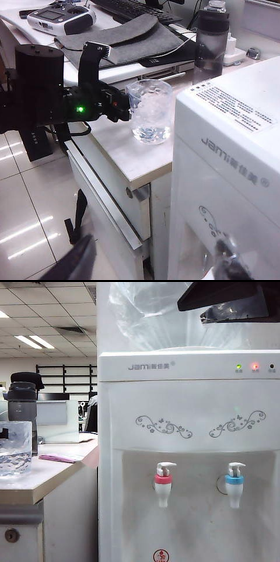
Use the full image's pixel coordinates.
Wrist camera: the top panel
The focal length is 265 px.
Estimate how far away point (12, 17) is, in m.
0.904
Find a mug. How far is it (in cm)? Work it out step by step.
Location: (150, 111)
Edges: (148, 79), (157, 144)
Size in the image = √((157 - 148)² + (144 - 79)²) = 66 px
Real size ≈ 11.9 cm
Distance from the camera = focal length · real size / size in the image = 265 · 11.9 / 66 = 47.8 cm
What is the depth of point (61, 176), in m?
1.400
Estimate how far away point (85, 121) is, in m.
0.494
